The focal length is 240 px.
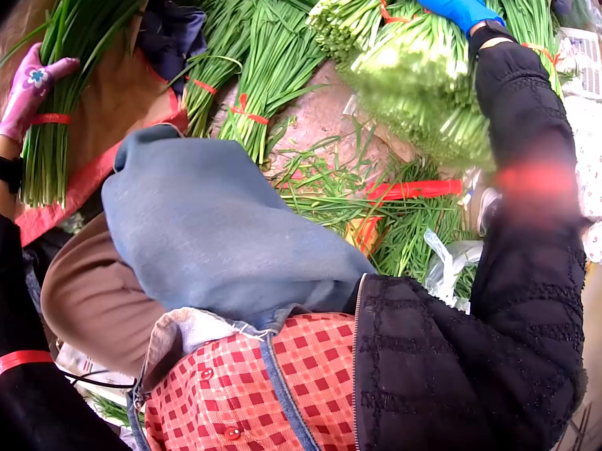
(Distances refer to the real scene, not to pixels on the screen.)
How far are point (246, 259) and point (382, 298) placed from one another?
10.6cm

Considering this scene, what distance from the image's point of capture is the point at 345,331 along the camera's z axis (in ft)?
0.548

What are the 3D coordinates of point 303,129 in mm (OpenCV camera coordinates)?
(4, -220, 521)

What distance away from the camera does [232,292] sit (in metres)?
0.191

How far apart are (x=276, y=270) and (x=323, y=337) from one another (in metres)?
0.065

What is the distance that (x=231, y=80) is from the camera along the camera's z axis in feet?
1.416

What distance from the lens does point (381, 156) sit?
59.3 centimetres

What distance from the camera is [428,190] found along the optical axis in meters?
0.641

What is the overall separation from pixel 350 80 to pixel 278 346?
51.7cm

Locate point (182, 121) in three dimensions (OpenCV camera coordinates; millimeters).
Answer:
(-193, -161, 325)

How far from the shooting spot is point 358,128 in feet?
1.772

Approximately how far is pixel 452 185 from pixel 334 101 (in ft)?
1.519

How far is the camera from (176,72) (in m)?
0.323

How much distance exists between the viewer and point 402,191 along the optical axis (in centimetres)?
61.8

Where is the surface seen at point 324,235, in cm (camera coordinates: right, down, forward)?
(2.4, 1.0, 24.2)

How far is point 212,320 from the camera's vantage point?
0.167 meters

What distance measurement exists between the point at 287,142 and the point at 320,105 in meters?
0.116
